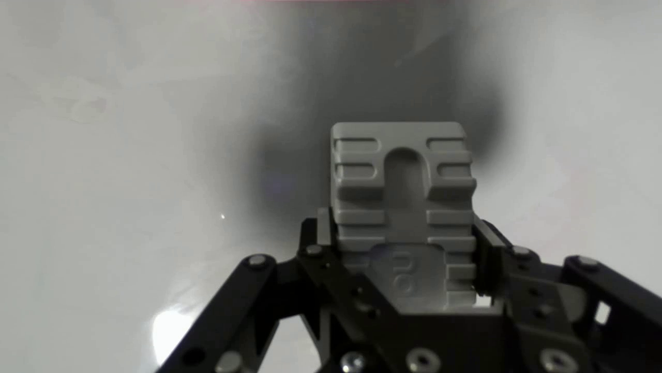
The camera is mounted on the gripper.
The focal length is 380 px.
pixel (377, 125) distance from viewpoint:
15.2 centimeters
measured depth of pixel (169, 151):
17.4 centimeters
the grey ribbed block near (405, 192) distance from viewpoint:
14.6 centimeters
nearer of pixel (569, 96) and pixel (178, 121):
Pixel (178, 121)
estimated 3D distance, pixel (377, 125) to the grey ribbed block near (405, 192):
2.9 centimeters
